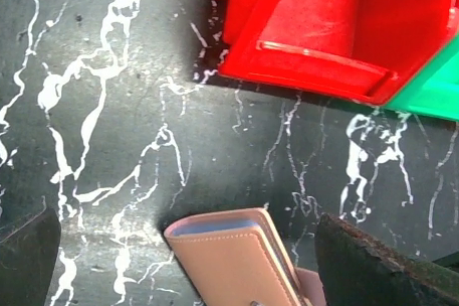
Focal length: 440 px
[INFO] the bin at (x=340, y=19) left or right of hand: Right
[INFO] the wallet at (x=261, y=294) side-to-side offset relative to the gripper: Right by 4 cm
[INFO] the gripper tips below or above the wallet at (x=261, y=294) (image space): Above
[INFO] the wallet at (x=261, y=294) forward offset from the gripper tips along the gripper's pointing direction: 2 cm
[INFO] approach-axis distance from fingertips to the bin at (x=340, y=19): 19 cm
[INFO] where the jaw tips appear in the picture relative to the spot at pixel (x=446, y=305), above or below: Above
